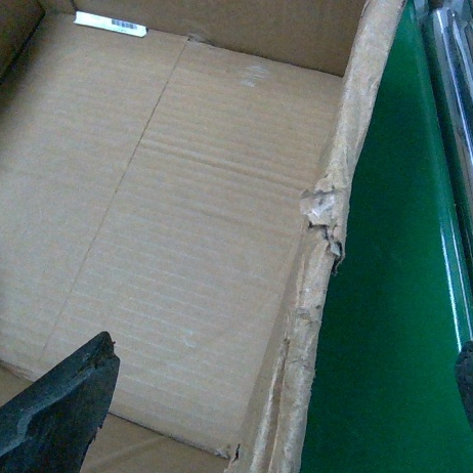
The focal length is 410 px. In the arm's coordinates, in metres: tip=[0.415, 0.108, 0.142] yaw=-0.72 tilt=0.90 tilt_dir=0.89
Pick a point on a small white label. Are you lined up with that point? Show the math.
Small white label: pixel (110, 26)
Going straight down, the gripper lands at: (282, 346)
Error right in the picture ≈ -0.145 m
Error up in the picture ≈ 0.303 m
Picture right, in the arm's axes = (cos(yaw), sin(yaw)) = (cos(-0.72), sin(-0.72)) = (0.752, -0.659)
Picture up, in the arm's axes = (-sin(yaw), cos(yaw)) = (0.659, 0.752)
Move = error right · picture right + error up · picture up = -0.145 · (0.752, -0.659) + 0.303 · (0.659, 0.752) = (0.091, 0.323) m
Goal = tip + move = (0.415, 0.108) + (0.091, 0.323) = (0.506, 0.431) m
Length of the move = √(0.091² + 0.323²) = 0.336 m
Lined up (within 0.02 m)? 0.336 ≥ 0.02, so no
